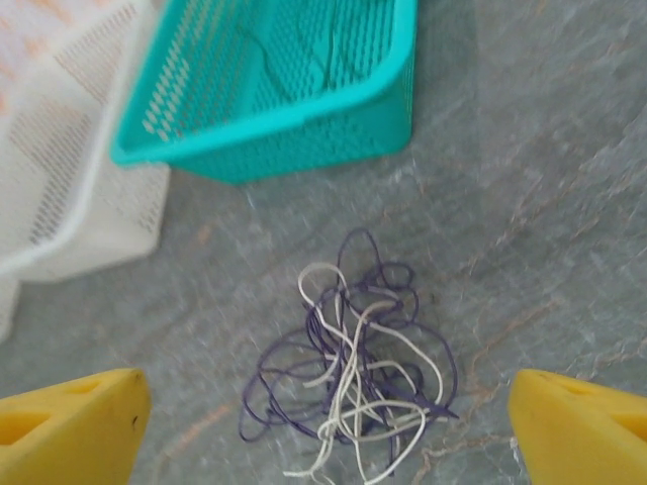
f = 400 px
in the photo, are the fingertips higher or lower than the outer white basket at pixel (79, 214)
Lower
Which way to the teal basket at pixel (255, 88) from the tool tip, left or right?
Left
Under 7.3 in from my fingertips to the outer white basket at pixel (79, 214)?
No
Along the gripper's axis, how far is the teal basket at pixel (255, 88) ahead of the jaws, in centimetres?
39.7 cm
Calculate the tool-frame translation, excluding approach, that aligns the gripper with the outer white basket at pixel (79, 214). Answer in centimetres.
19.8 cm to the left; 4.7 cm down
